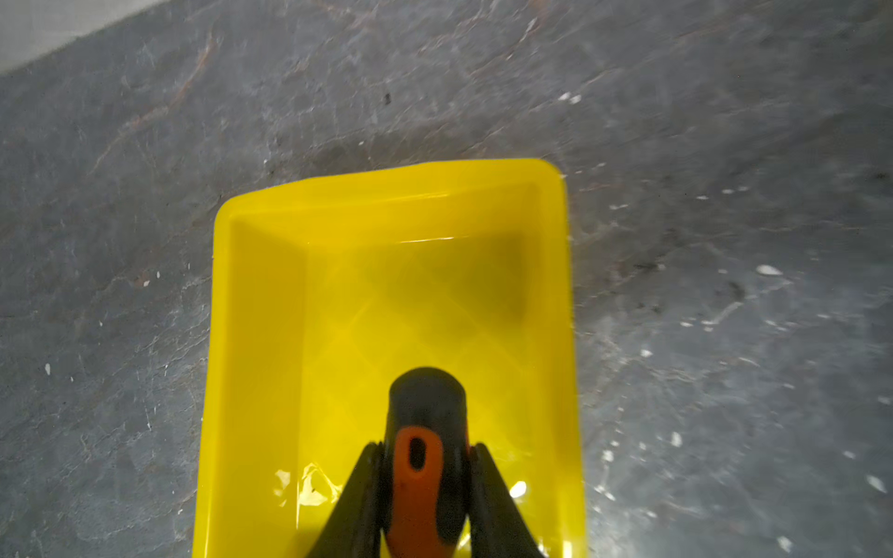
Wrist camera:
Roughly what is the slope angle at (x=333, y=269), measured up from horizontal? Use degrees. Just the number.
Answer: 2
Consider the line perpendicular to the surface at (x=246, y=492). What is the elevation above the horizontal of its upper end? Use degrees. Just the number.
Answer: 3
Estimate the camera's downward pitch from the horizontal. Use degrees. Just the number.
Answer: 78
